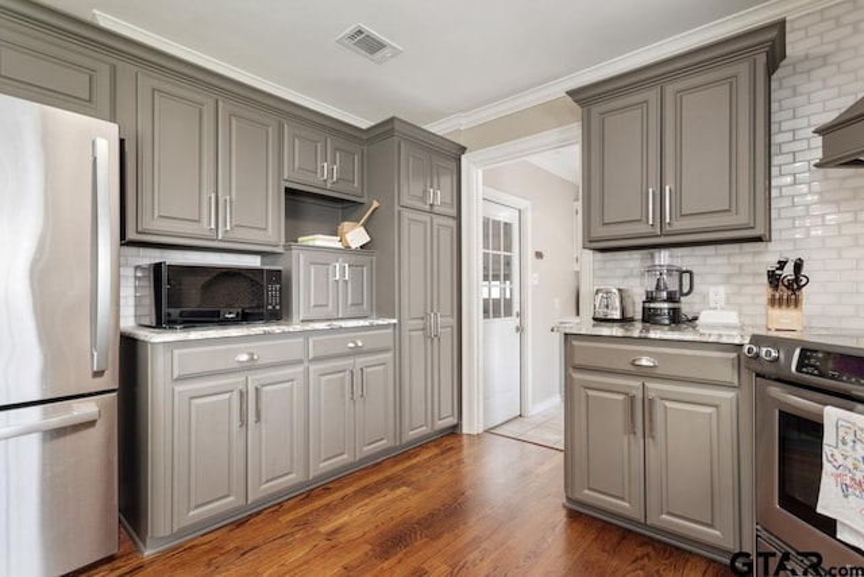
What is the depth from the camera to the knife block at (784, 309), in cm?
196.0
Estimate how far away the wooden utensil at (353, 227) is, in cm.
301.0
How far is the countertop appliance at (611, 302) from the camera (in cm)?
248.4
